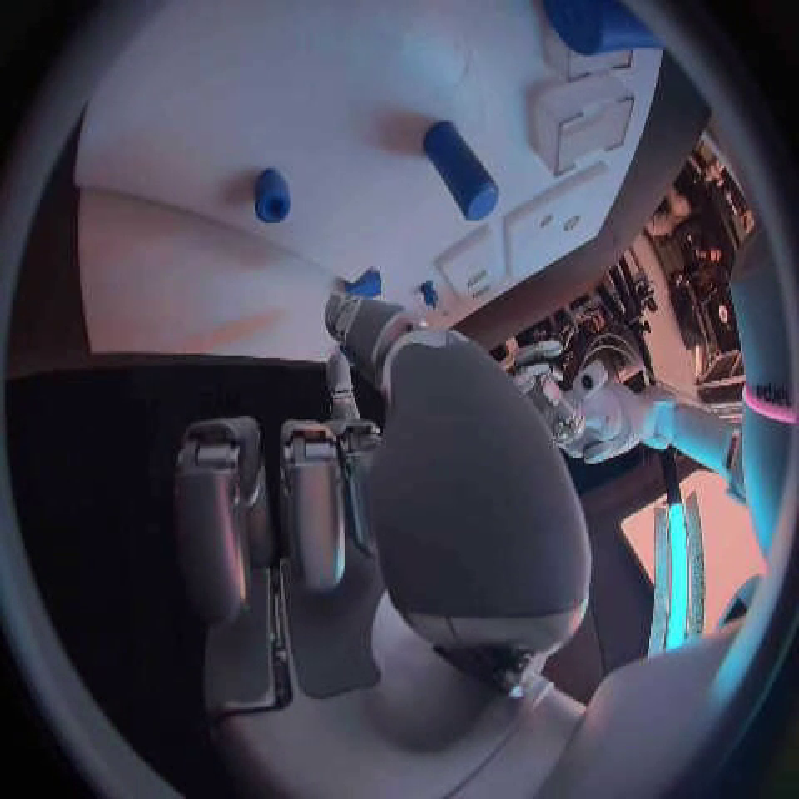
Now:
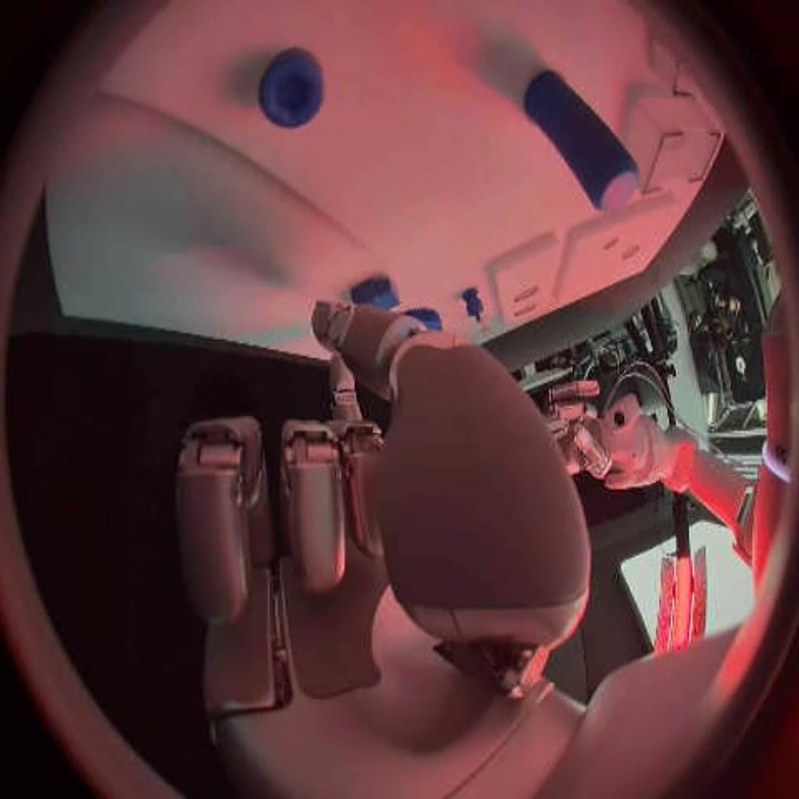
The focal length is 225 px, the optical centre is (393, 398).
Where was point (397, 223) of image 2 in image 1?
[353, 248]
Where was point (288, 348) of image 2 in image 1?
[280, 355]
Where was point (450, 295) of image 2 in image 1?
[409, 290]
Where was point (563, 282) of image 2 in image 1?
[511, 262]
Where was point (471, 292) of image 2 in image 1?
[427, 285]
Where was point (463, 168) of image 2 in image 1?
[395, 201]
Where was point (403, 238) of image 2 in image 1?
[360, 257]
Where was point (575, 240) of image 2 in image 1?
[509, 226]
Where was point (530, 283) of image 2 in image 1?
[477, 269]
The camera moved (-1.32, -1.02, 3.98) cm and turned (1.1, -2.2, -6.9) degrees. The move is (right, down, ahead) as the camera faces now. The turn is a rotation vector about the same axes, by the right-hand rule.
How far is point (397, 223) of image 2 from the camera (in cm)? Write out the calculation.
Same point in image 1: (353, 248)
Lens distortion: too large to triangulate
Depth by eye ~ 9.8 cm
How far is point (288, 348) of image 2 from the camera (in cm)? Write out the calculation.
Same point in image 1: (280, 355)
Lens distortion: too large to triangulate
Depth by eye ~ 17.8 cm
